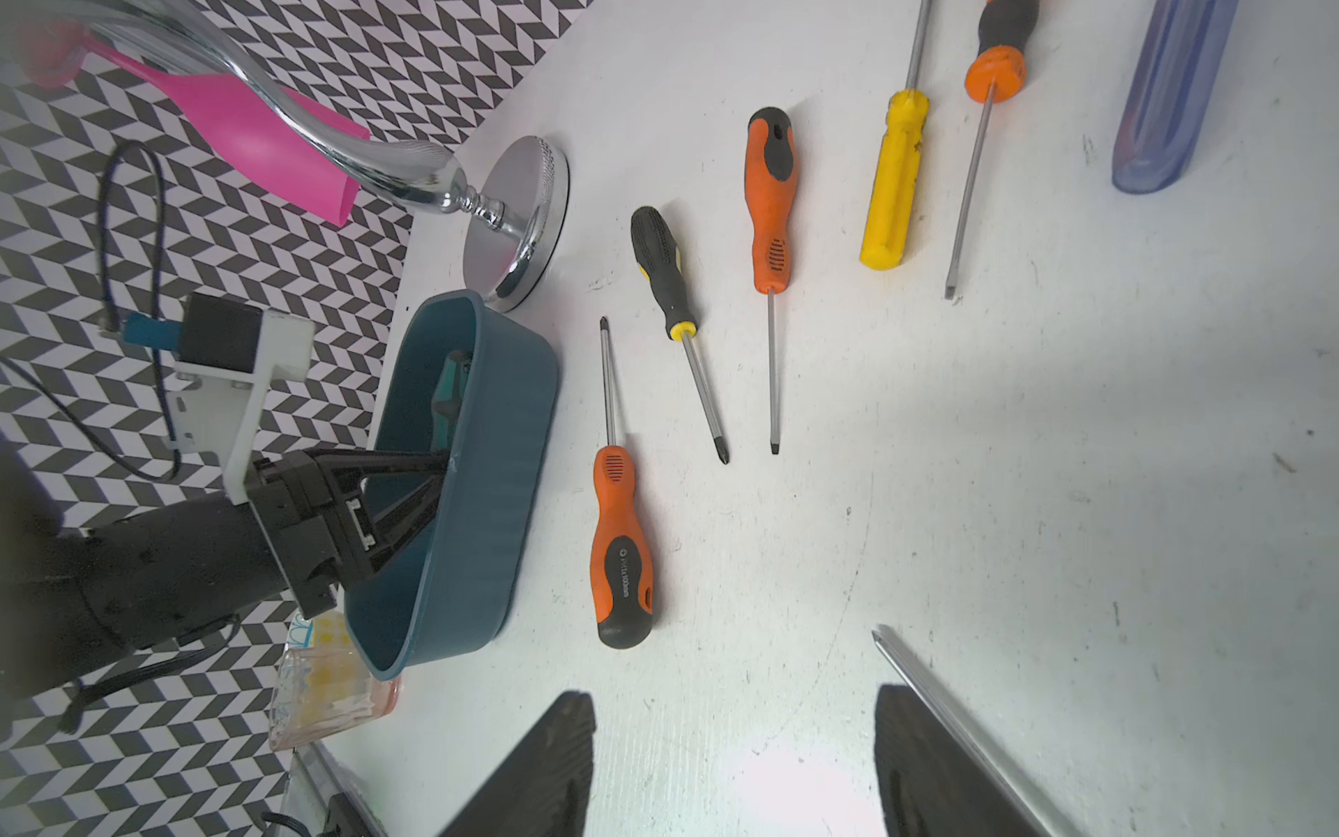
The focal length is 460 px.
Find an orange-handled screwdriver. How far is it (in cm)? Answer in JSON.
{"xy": [769, 158], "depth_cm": 21.5}
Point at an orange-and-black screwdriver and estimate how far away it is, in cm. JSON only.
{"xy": [621, 556], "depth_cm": 23.3}
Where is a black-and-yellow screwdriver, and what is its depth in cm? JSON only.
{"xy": [653, 242], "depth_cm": 26.0}
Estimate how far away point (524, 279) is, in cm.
38.5
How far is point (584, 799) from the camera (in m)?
0.086
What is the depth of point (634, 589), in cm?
22.7
